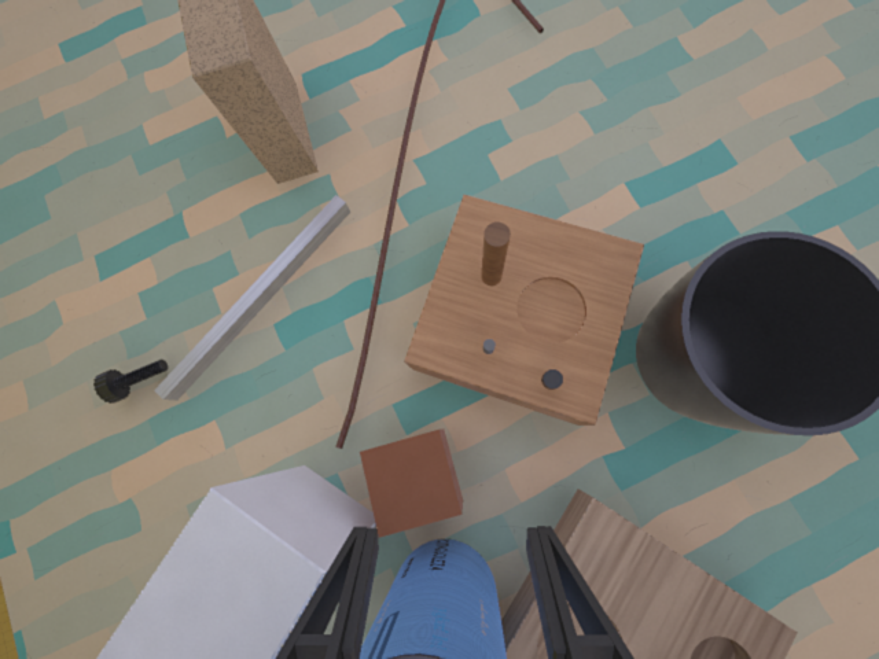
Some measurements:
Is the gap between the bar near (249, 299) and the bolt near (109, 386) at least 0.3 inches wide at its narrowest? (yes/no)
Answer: No.
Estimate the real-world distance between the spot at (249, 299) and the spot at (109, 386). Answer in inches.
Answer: 3.6
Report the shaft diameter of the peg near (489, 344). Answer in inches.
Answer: 0.2
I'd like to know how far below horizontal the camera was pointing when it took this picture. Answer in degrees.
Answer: 77
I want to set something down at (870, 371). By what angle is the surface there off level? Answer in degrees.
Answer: 89
